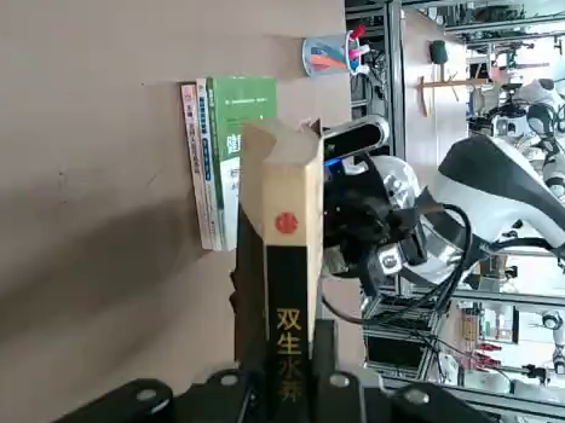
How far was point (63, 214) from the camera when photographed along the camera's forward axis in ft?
1.576

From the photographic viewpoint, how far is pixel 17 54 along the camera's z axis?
430 mm

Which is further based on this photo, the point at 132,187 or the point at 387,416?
the point at 132,187

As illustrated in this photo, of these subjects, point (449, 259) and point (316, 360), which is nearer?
point (316, 360)

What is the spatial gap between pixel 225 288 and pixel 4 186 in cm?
37.4

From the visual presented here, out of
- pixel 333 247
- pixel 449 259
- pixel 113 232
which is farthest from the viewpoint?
pixel 113 232

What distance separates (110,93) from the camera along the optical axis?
52.5 cm

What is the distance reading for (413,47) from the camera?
1.925 meters

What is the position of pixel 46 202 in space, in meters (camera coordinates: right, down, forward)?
(-0.223, -0.009, 0.464)

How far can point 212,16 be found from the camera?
0.681m

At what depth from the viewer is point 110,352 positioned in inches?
21.32

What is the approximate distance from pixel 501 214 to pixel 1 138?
17.26 inches

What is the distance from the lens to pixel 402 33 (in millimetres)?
1756

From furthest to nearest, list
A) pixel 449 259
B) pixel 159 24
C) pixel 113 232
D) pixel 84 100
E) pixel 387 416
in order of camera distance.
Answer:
pixel 159 24 → pixel 113 232 → pixel 84 100 → pixel 449 259 → pixel 387 416

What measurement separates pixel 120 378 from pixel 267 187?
514mm

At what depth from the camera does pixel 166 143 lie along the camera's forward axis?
60.9 cm

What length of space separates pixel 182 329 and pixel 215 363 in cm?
10.5

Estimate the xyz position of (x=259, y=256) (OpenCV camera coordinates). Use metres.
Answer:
(-0.006, 0.012, 0.127)

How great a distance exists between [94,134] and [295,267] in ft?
1.473

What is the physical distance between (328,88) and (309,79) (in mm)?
113

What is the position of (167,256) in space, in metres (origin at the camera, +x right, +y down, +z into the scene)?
(-0.146, 0.058, 0.620)

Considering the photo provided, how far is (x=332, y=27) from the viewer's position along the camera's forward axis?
1098mm

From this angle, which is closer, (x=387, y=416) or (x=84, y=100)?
(x=387, y=416)
